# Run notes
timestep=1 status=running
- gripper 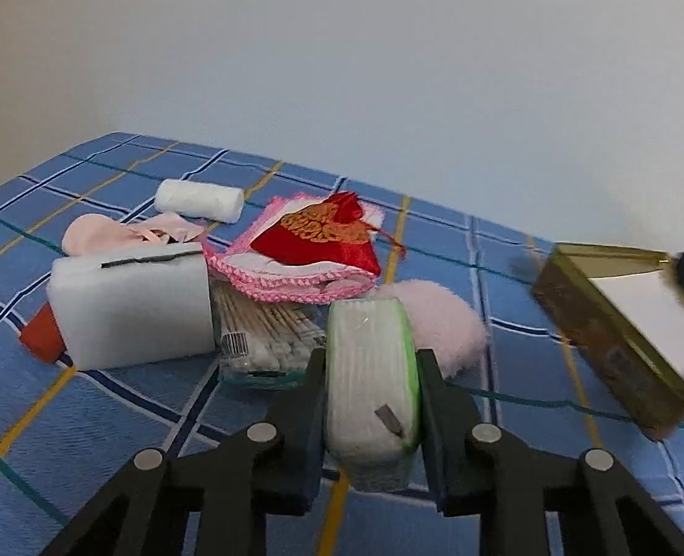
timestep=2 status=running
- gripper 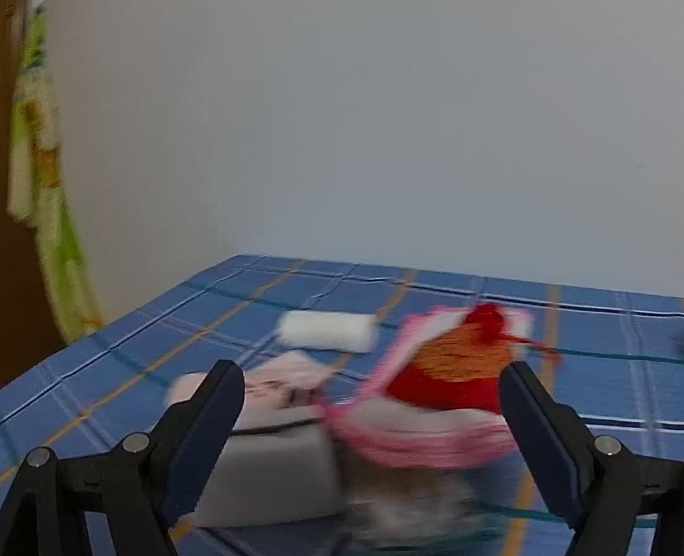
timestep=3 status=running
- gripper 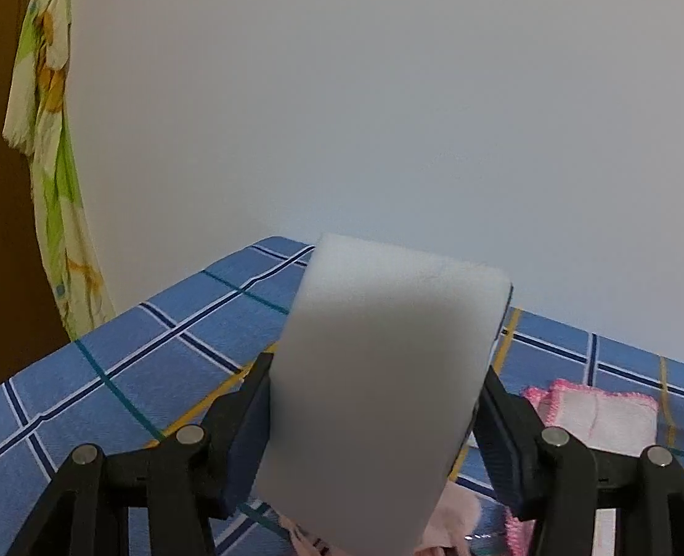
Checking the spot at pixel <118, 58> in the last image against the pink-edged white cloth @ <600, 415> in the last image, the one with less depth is the pink-edged white cloth @ <600, 415> in the last image.
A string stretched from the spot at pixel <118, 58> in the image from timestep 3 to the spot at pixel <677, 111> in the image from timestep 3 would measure 88 cm.
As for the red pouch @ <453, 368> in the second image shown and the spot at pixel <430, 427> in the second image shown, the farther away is the red pouch @ <453, 368> in the second image shown.
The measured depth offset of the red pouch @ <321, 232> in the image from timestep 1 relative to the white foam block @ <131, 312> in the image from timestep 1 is 9 cm.
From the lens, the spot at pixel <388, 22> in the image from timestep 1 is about 36 cm away.
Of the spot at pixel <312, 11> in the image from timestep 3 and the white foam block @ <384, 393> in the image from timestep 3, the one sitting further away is the spot at pixel <312, 11> in the image from timestep 3.
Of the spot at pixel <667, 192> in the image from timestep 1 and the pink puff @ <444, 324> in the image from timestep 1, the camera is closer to the pink puff @ <444, 324> in the image from timestep 1.
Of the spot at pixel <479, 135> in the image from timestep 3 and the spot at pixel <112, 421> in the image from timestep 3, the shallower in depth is the spot at pixel <112, 421> in the image from timestep 3.
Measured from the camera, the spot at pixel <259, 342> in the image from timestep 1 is 21 cm away.
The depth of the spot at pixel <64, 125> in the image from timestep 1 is 53 cm.
